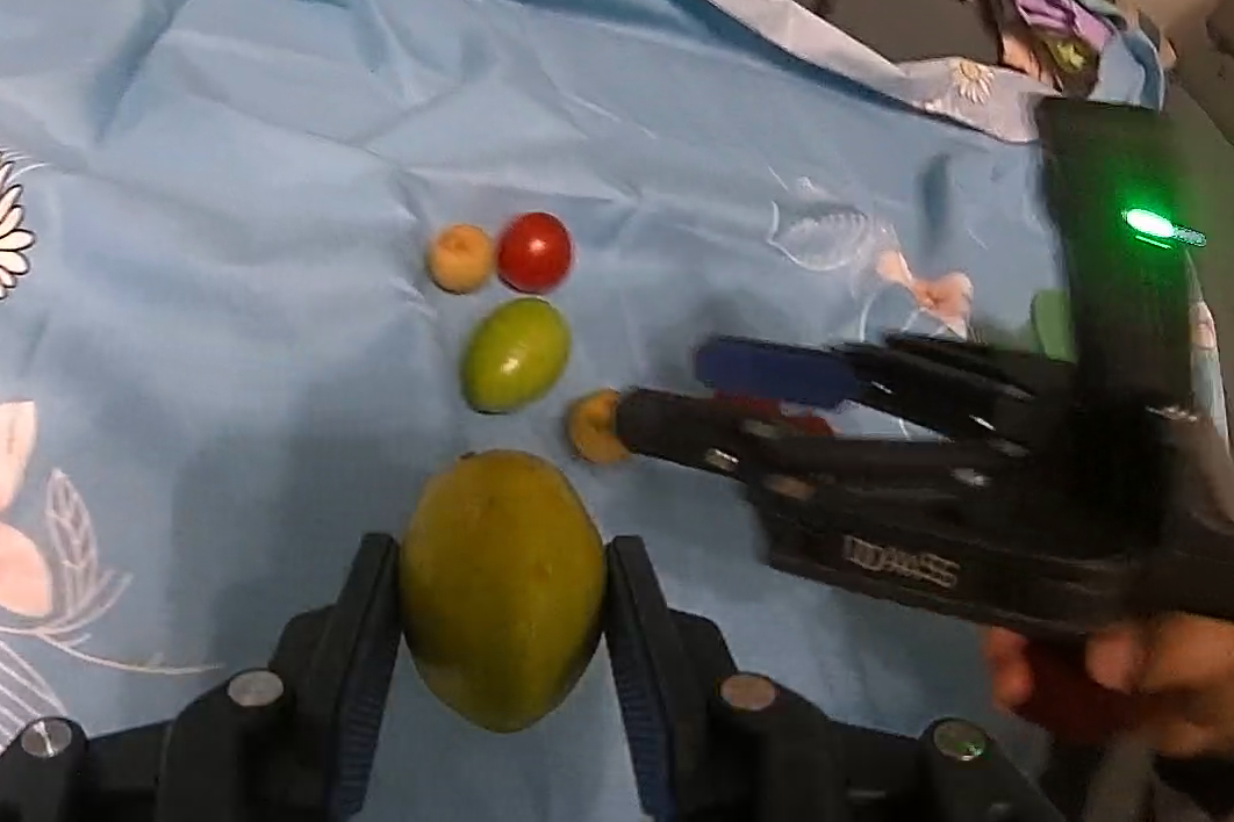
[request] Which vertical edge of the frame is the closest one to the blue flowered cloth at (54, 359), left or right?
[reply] Left
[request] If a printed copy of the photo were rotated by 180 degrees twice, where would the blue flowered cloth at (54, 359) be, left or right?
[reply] Left
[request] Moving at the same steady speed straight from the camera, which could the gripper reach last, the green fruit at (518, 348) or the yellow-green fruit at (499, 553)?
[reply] The green fruit
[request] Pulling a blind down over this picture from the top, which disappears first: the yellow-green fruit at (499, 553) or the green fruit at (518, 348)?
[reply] The green fruit
